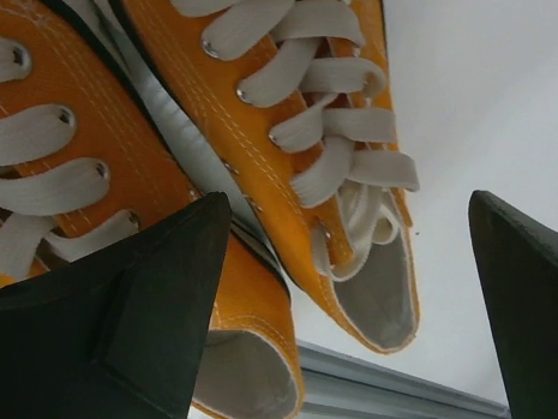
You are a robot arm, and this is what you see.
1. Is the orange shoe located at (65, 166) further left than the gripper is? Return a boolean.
True
